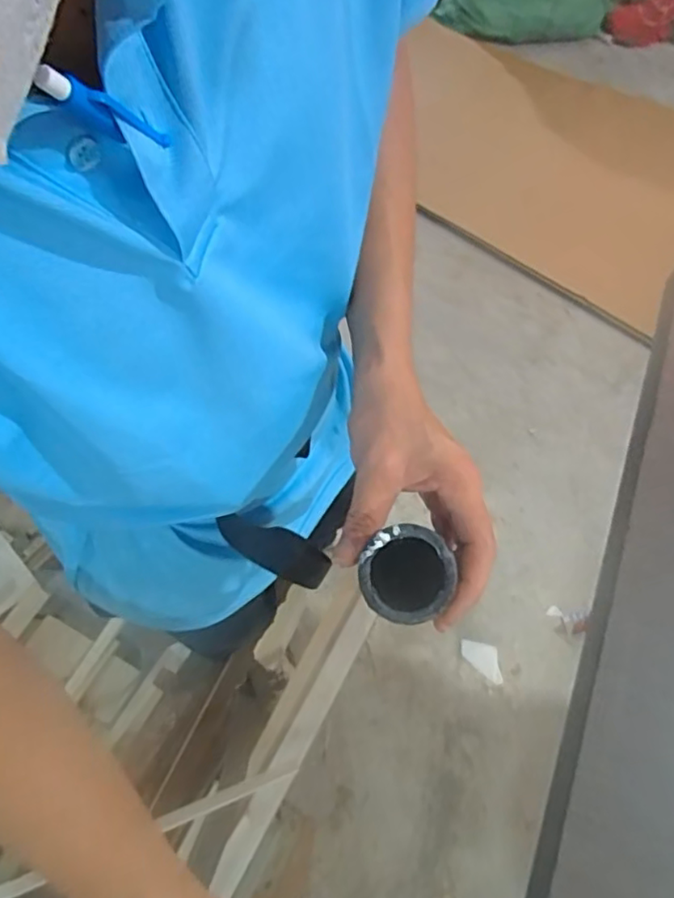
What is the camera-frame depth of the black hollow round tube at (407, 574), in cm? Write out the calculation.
Edges: (407, 523), (407, 625)
Actual span parallel to the image plane ≈ 6.3 cm
Apparent span = 625 - 523 = 102 px
Focal length ≈ 610 px
Distance = focal length * actual span / apparent span = 610 * 6.3 / 102 = 37.7 cm
